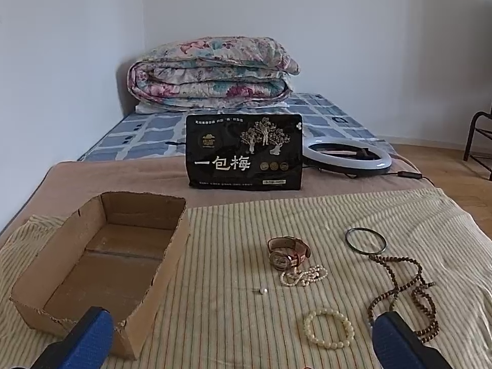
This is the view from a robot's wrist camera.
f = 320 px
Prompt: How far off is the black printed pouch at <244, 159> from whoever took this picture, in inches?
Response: Somewhere near 24.4 in.

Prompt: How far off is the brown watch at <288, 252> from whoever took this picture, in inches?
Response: Somewhere near 18.3 in.

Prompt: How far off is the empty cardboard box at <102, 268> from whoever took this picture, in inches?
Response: Somewhere near 16.6 in.

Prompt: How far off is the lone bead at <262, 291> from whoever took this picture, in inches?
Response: Somewhere near 15.5 in.

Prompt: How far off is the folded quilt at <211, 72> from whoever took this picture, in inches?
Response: Somewhere near 48.4 in.

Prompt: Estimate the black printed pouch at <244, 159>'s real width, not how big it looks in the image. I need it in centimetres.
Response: It's about 15.2 cm across.

